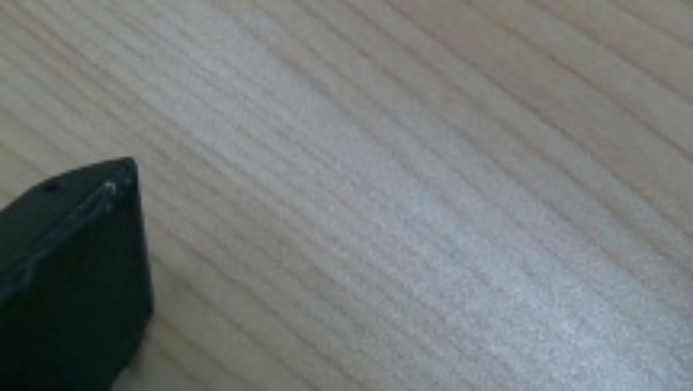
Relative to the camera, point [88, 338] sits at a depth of 7.7 cm.
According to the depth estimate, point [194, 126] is 11.3 cm from the camera.
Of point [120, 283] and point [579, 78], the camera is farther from point [579, 78].
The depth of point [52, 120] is 11.6 cm.
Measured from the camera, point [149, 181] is 11.0 cm away.
